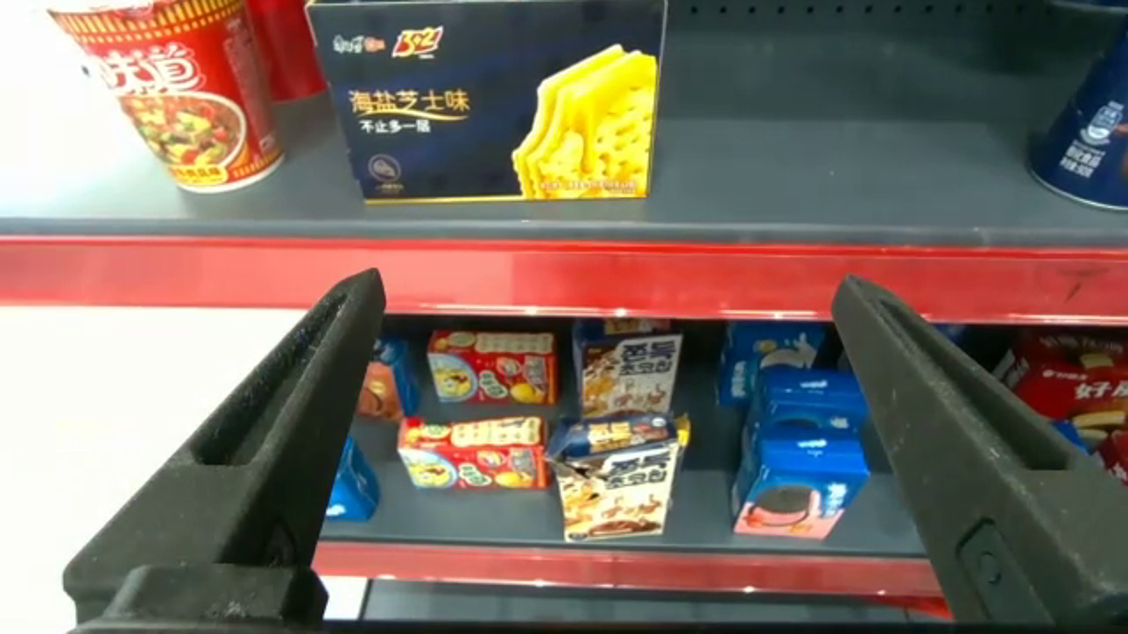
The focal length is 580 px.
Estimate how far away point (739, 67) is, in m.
0.438
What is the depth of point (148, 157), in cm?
37.3
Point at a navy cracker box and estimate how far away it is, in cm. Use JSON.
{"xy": [496, 94], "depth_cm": 27.6}
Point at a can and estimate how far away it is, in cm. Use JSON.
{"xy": [170, 46], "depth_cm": 28.0}
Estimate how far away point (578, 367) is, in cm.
61.3
